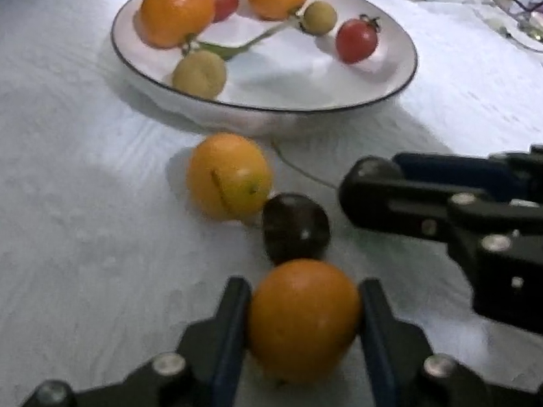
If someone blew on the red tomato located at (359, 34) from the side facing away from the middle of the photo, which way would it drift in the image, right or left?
Left.
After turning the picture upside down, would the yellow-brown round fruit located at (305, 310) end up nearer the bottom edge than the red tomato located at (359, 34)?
No.
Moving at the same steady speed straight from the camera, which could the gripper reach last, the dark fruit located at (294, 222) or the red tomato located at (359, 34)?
The red tomato.
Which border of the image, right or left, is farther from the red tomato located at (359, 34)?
Left.
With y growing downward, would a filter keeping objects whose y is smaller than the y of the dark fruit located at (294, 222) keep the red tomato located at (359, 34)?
Yes.
